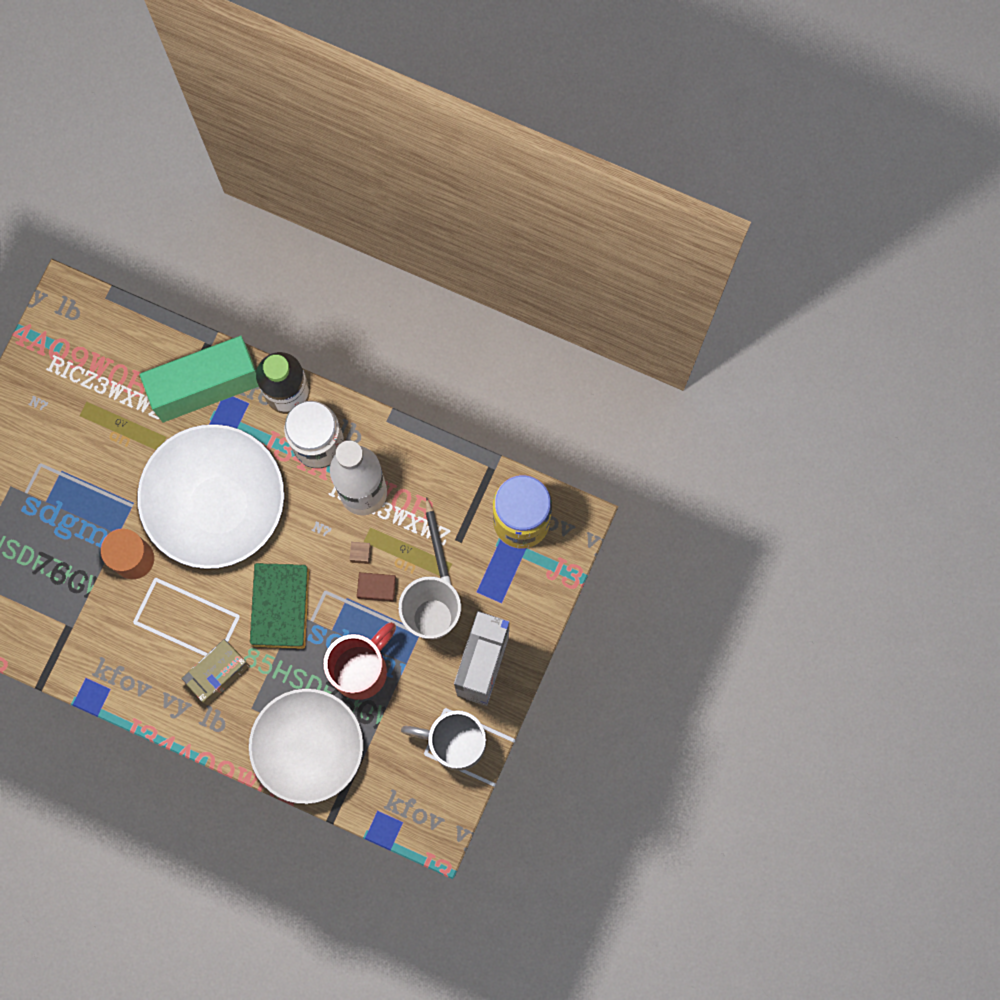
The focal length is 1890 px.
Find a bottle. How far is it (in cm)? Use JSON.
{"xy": [282, 381], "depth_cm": 228.9}
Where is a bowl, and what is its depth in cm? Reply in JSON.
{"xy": [305, 746], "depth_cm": 231.2}
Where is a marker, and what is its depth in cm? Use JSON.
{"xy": [436, 543], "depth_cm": 235.1}
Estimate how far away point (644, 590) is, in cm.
297.0
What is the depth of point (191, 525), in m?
2.361
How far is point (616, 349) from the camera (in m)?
2.968
